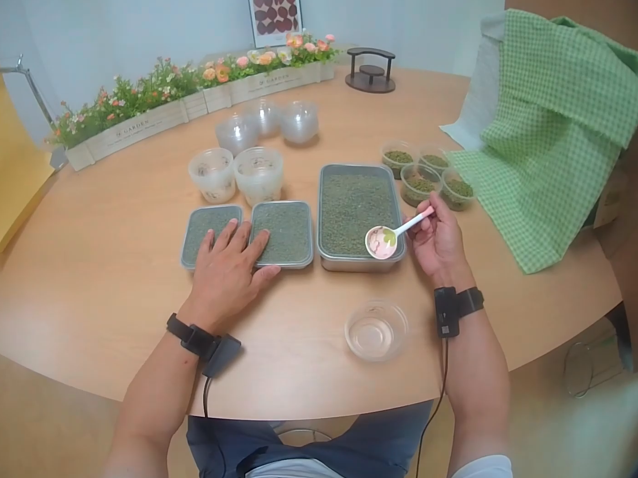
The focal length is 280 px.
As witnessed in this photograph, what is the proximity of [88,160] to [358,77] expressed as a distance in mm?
990

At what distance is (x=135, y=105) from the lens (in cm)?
61.8

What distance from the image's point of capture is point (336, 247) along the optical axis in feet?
1.51

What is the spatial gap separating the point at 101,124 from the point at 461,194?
96.9cm

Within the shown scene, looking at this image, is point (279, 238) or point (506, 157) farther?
point (506, 157)

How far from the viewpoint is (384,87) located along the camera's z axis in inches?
37.33

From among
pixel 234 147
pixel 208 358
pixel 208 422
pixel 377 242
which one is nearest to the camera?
pixel 208 358

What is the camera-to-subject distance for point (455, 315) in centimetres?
35.0

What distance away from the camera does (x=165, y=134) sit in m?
0.74

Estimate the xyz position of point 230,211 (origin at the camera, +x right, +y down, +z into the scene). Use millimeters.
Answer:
(-166, -50, 509)

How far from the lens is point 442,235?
398 millimetres

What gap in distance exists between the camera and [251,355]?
1.265ft

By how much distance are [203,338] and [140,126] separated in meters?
0.70

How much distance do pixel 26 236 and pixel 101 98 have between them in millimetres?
465

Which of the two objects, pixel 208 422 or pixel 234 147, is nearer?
pixel 208 422

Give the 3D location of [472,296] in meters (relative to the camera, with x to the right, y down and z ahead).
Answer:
(0.224, 0.086, 0.359)

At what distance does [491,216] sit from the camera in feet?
1.83

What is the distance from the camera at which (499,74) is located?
55.0 cm

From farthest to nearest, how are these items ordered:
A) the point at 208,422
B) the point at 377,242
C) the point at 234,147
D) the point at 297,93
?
the point at 297,93 > the point at 234,147 > the point at 208,422 > the point at 377,242

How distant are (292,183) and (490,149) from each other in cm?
59.0

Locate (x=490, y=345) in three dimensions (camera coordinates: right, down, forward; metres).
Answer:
(0.240, 0.147, 0.315)

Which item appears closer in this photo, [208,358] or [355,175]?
[208,358]

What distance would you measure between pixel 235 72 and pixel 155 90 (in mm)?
266
